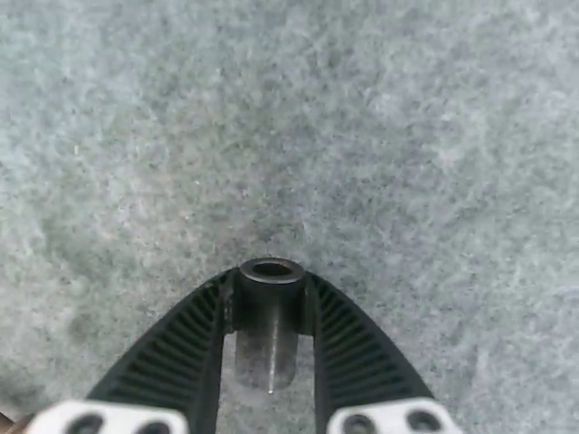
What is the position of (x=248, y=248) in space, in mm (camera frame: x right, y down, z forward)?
(-12, 11, 131)

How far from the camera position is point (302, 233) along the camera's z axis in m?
0.130

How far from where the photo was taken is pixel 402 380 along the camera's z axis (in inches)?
3.31

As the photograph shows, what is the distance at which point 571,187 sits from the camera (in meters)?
0.121

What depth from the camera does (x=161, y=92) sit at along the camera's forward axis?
0.127m

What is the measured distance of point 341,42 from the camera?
0.121 m

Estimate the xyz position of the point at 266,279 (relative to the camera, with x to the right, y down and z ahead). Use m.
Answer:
(-0.005, 0.018, 0.111)

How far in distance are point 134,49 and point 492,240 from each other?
0.124m

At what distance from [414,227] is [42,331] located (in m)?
0.130

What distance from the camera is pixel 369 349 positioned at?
3.66 inches

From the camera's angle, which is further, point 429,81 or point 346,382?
point 429,81

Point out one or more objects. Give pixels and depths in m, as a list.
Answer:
- black sleeve (270, 312): 0.112 m

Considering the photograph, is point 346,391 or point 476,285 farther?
point 476,285

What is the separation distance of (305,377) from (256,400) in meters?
0.019

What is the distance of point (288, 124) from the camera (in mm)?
125

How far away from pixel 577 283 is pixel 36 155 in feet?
0.570

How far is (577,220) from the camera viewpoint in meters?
0.122
